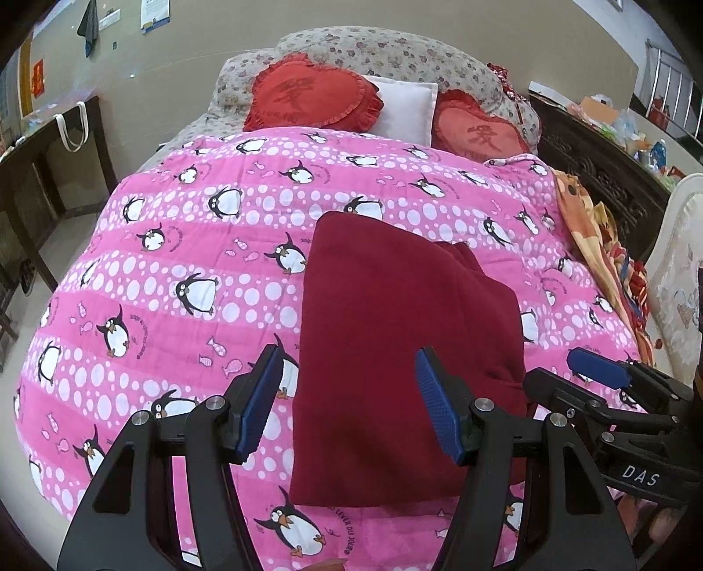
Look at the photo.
distance between the surface at <292, 208> and the white pillow at <404, 106> - 642 millimeters.
